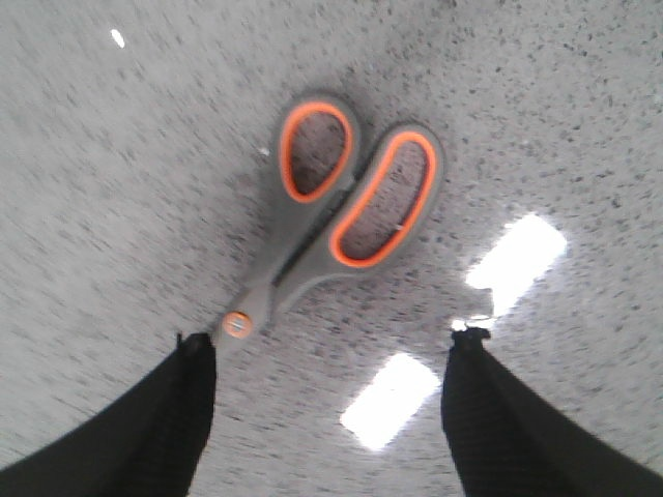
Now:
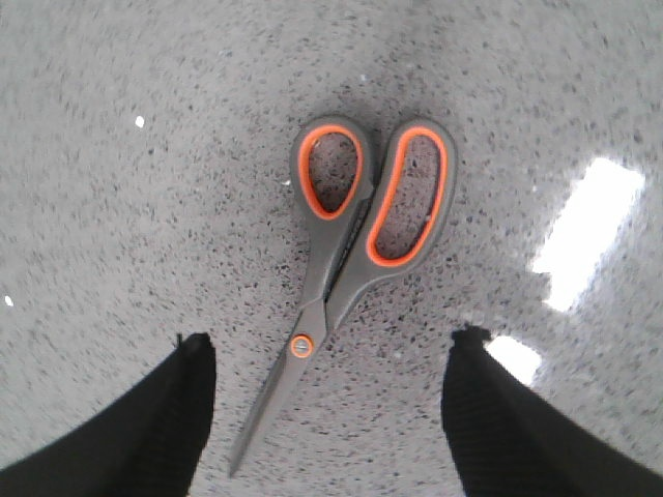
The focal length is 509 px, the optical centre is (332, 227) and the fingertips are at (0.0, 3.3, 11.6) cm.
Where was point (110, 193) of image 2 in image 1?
[64, 105]
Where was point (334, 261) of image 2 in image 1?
[294, 246]
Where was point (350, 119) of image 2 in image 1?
[347, 104]
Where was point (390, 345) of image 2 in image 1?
[328, 345]
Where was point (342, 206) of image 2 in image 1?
[316, 191]
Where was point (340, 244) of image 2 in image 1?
[304, 230]
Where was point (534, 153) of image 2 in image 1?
[517, 191]
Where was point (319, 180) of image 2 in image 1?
[298, 158]
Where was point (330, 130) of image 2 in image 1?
[323, 110]
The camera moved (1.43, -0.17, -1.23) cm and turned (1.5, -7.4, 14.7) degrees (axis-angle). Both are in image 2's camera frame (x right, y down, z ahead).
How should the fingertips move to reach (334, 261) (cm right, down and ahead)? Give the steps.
Same point in image 1: (294, 246)
Lens distortion: small
Corrected for the turn = (294, 246) rotated by (-1.5, 7.4, -14.7) degrees = (367, 260)
Parallax in x = 367 - 334 = 33 px
Pixels from centre = 367 - 332 = 35 px
Depth = (focal length · move right - pixels from centre · move ahead) / parallax = (509 · 1.43 - 35 · (-1.23)) / 33 = (727.87 - (-43.05)) / 33 = 770.92 / 33 = 23.4 cm
Right of the camera = (x - centre x) · depth / focal length = (334 - 332) · 23.4 / 509 = 0.1 cm
Down from the camera = (y - centre y) · depth / focal length = (261 - 227) · 23.4 / 509 = 1.6 cm
From the fingertips = (right, down, depth) - fingertips = (0.1, 1.6, 23.4) - (0.0, 3.3, 11.6) = (0.1, -1.7, 11.8) cm
Between the fingers? no
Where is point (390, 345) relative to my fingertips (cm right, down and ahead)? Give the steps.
Same point in image 1: (328, 345)
Lens distortion: small
Corrected for the turn = (328, 345) rotated by (-1.5, 7.4, -14.7) degrees = (426, 349)
Parallax in x = 426 - 390 = 36 px
Pixels from centre = 426 - 332 = 94 px
Depth = (focal length · move right - pixels from centre · move ahead) / parallax = (509 · 1.43 - 94 · (-1.23)) / 36 = (727.87 - (-115.62)) / 36 = 843.49 / 36 = 23.4 cm
Right of the camera = (x - centre x) · depth / focal length = (390 - 332) · 23.4 / 509 = 2.7 cm
Down from the camera = (y - centre y) · depth / focal length = (345 - 227) · 23.4 / 509 = 5.4 cm
From the fingertips = (right, down, depth) - fingertips = (2.7, 5.4, 23.4) - (0.0, 3.3, 11.6) = (2.7, 2.1, 11.8) cm
Between the fingers? no
